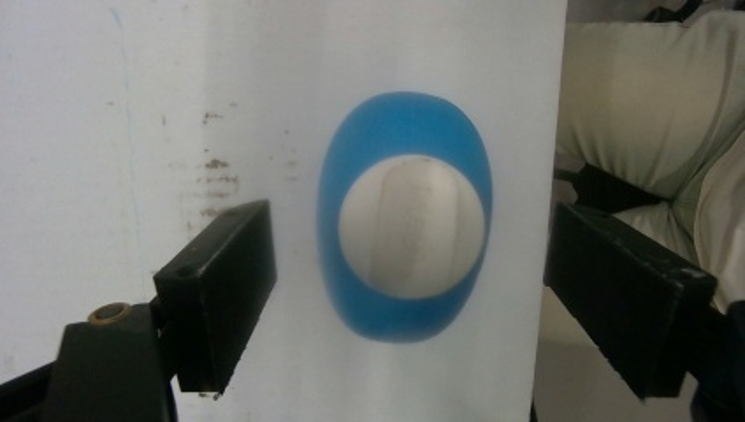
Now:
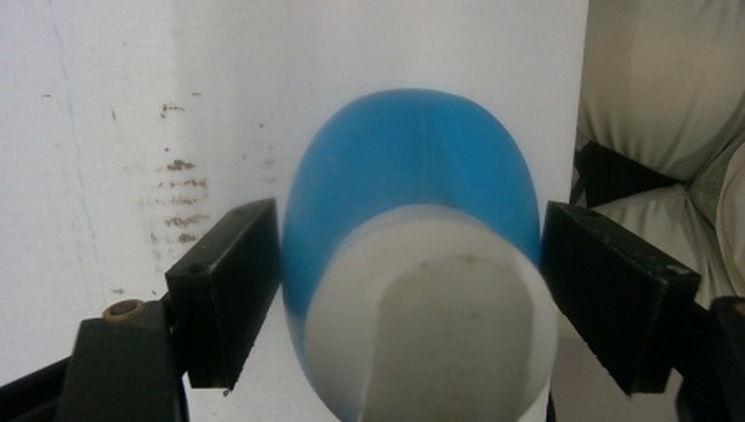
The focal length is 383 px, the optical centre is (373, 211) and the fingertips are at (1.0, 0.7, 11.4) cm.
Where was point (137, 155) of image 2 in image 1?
[181, 155]
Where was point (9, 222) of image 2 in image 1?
[69, 209]
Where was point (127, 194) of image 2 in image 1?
[169, 187]
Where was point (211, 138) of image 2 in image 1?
[244, 141]
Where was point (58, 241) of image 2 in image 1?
[109, 227]
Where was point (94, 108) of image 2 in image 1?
[148, 114]
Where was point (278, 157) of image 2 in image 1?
[299, 159]
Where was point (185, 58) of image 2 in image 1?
[226, 75]
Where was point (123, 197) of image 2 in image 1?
[166, 190]
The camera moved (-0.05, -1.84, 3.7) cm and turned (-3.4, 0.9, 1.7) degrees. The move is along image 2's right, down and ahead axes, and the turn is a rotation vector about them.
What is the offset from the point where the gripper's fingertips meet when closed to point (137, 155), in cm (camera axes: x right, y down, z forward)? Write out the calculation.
In image 1: (181, 155)
Lens distortion: small
With the camera's turn undone = (181, 155) rotated by (3.4, -0.9, -1.7) degrees = (169, 137)
Disparity in x = 169 - 137 = 32 px
Pixels from centre = 169 - 373 = -204 px
Depth = (focal length * move right - pixels from centre * move ahead) / disparity = (383 * (-0.05) - (-204) * 3.7) / 32 = (-19.15 - (-754.8)) / 32 = 735.65 / 32 = 23.0 cm
Right of the camera = (x - centre x) * depth / focal length = (137 - 373) * 23.0 / 383 = -14.2 cm
Down from the camera = (y - centre y) * depth / focal length = (155 - 211) * 23.0 / 383 = -3.4 cm
From the fingertips = (right, down, depth) - fingertips = (-14.2, -3.4, 23.0) - (1.0, 0.7, 11.4) = (-15.2, -4.1, 11.6) cm
Would closing now pinch that exact spot? no
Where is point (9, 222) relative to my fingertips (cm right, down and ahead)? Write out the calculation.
In image 1: (69, 209)
Lens distortion: small
With the camera's turn undone = (69, 209) rotated by (3.4, -0.9, -1.7) degrees = (58, 195)
Disparity in x = 58 - 9 = 49 px
Pixels from centre = 58 - 373 = -315 px
Depth = (focal length * move right - pixels from centre * move ahead) / disparity = (383 * (-0.05) - (-315) * 3.7) / 49 = (-19.15 - (-1165.5)) / 49 = 1146.35 / 49 = 23.4 cm
Right of the camera ~ -22.4 cm
Down from the camera ~ 0.7 cm
From the fingertips = (right, down, depth) - fingertips = (-22.4, 0.7, 23.4) - (1.0, 0.7, 11.4) = (-23.4, 0.0, 12.0) cm
Would closing now pinch that exact spot? no
